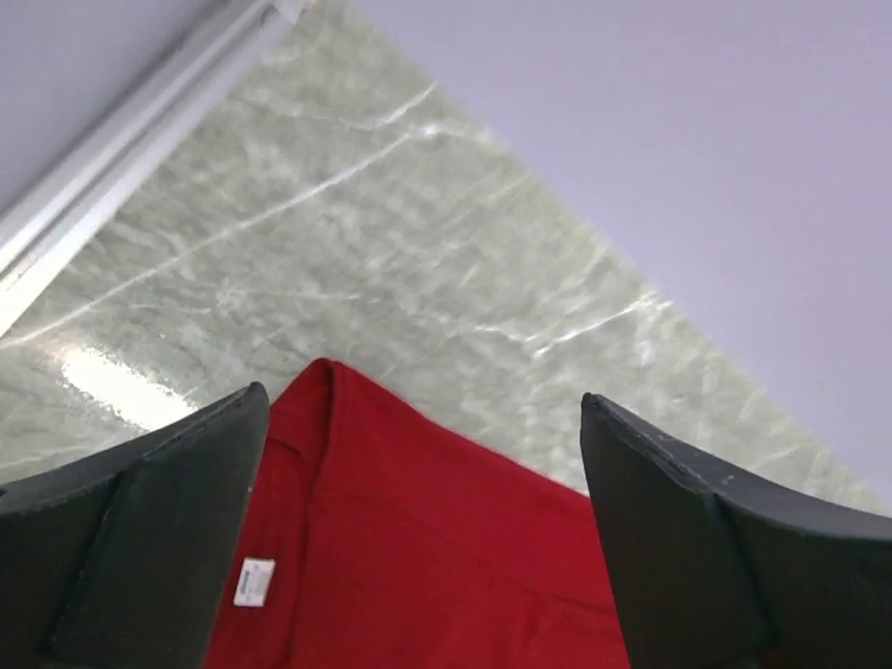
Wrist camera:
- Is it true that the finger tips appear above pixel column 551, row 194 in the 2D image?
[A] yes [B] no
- [B] no
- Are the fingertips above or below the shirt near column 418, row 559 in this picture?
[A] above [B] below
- [A] above
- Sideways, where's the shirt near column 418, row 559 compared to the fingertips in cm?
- 1.3 centimetres to the left
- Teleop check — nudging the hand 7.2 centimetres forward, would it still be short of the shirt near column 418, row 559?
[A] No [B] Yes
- [A] No
